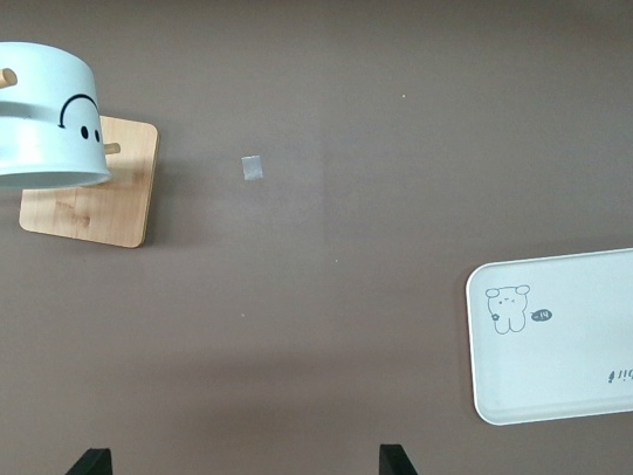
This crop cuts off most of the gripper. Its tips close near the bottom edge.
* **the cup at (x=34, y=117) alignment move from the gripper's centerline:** 15 cm left and 16 cm up.
